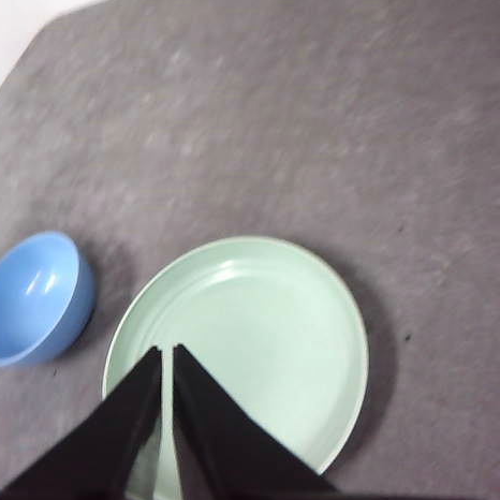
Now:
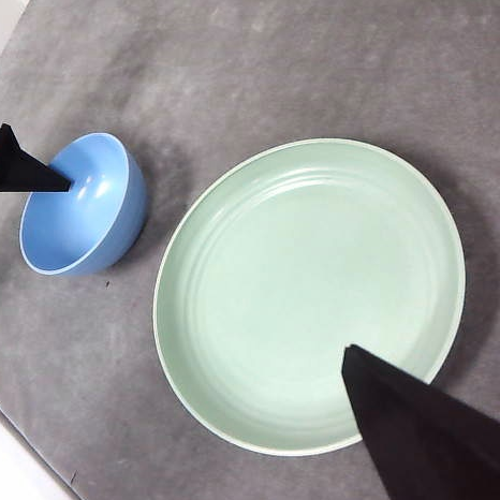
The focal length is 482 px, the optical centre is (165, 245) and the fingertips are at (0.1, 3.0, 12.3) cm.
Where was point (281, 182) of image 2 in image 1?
[212, 275]
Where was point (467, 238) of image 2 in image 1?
[366, 316]
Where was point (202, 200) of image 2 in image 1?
[145, 291]
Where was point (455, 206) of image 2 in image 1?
[355, 290]
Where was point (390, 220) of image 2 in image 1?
[305, 304]
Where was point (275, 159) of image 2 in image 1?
[206, 255]
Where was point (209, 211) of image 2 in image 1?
[153, 300]
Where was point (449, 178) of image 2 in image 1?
[347, 268]
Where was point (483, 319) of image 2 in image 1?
[385, 382]
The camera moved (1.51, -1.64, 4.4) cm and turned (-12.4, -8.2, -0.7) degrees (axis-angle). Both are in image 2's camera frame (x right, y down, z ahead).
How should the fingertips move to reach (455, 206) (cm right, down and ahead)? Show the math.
In image 1: (355, 290)
Lens distortion: small
Corrected for the turn = (355, 290) rotated by (12.4, 8.2, 0.7) degrees = (441, 187)
Parallax in y = 187 − 206 = -19 px
Pixels from centre = 187 − 245 = -58 px
Depth = (focal length × move down − pixels from centre × move ahead) ÷ parallax = (482 × (-1.64) − (-58) × 4.4) ÷ (-19) = (-790.48 − (-255.2)) ÷ (-19) = -535.28 ÷ (-19) = 28.2 cm
Right of the camera ≈ 16.8 cm
Down from the camera ≈ -2.3 cm
From the fingertips = (right, down, depth) − fingertips = (16.8, -2.3, 28.2) − (0.1, 3.0, 12.3) = (16.7, -5.3, 15.9) cm
Between the fingers? no
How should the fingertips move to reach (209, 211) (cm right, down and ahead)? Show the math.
In image 1: (153, 300)
Lens distortion: small
Corrected for the turn = (153, 300) rotated by (12.4, 8.2, 0.7) degrees = (222, 195)
Parallax in y = 195 − 211 = -16 px
Pixels from centre = 195 − 245 = -50 px
Depth = (focal length × move down − pixels from centre × move ahead) ÷ parallax = (482 × (-1.64) − (-50) × 4.4) ÷ (-16) = (-790.48 − (-220)) ÷ (-16) = -570.48 ÷ (-16) = 35.7 cm
Right of the camera = (x − centre x) × depth ÷ focal length = (209 − 165) × 35.7 ÷ 482 = 3.3 cm
Down from the camera = (y − centre y) × depth ÷ focal length = (211 − 245) × 35.7 ÷ 482 = -2.5 cm
From the fingertips = (right, down, depth) − fingertips = (3.3, -2.5, 35.7) − (0.1, 3.0, 12.3) = (3.2, -5.5, 23.4) cm
Between the fingers? no
